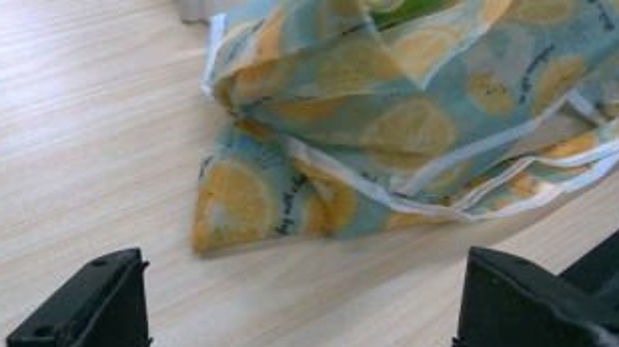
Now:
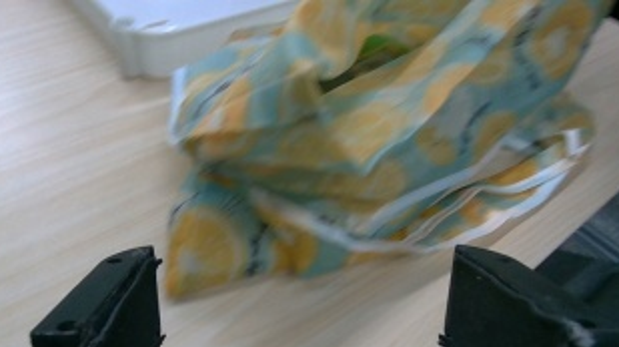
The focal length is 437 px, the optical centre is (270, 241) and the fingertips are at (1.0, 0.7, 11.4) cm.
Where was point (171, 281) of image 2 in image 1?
[198, 235]
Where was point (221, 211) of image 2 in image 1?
[253, 164]
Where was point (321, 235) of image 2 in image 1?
[362, 191]
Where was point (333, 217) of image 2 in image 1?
[374, 176]
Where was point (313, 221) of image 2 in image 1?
[353, 177]
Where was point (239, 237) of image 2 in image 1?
[271, 192]
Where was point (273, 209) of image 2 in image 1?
[310, 162]
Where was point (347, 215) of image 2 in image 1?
[389, 175]
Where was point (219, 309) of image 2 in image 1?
[248, 269]
